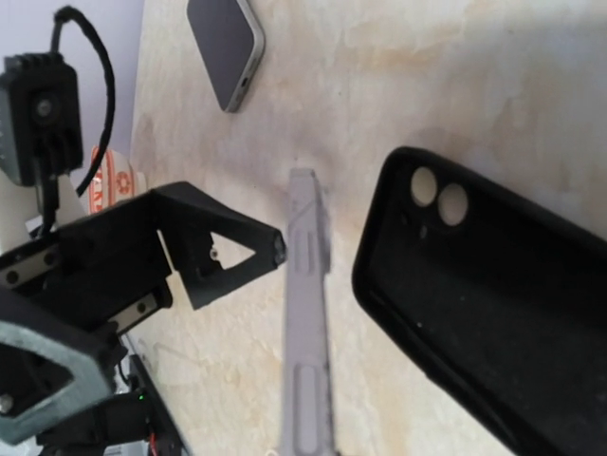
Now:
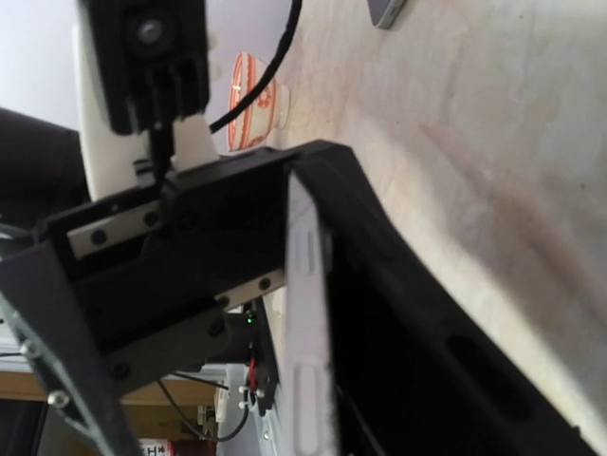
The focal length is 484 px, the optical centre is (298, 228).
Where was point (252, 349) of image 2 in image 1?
[149, 423]
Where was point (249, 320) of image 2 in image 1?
[141, 397]
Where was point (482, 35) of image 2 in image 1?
[312, 110]
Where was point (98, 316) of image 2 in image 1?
[50, 370]
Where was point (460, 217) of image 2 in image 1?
hidden
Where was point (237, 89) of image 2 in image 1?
[98, 181]
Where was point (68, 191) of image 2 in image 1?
out of view
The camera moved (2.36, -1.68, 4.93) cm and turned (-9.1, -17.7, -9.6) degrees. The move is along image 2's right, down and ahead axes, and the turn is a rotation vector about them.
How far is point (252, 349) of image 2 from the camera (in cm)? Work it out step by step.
Match in image 1: (149, 423)
Lens distortion: too large to triangulate
Depth by eye: about 56.5 cm
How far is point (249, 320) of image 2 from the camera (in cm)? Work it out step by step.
Match in image 1: (141, 397)
Lens distortion: too large to triangulate
Depth by eye: about 58.1 cm
